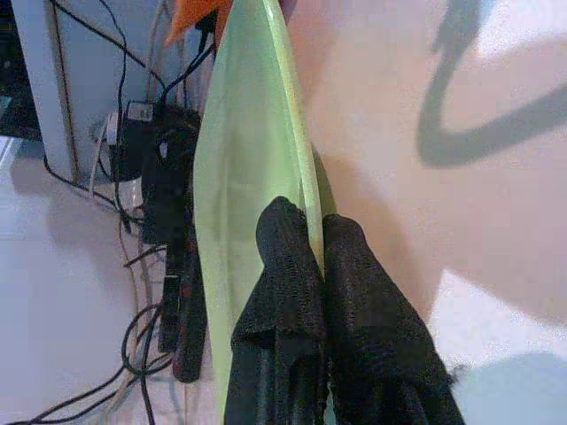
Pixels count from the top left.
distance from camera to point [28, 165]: 621 mm
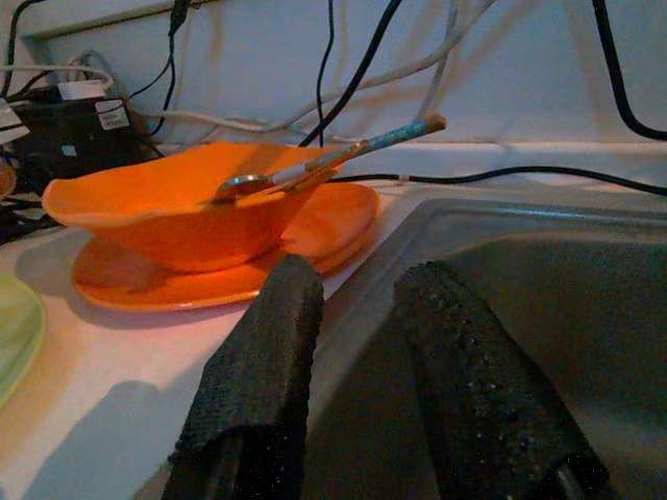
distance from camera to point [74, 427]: 170 mm
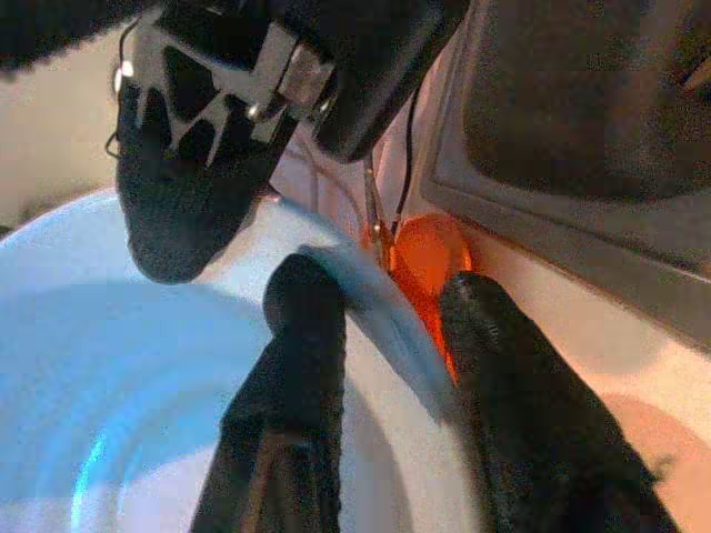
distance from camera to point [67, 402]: 141 mm
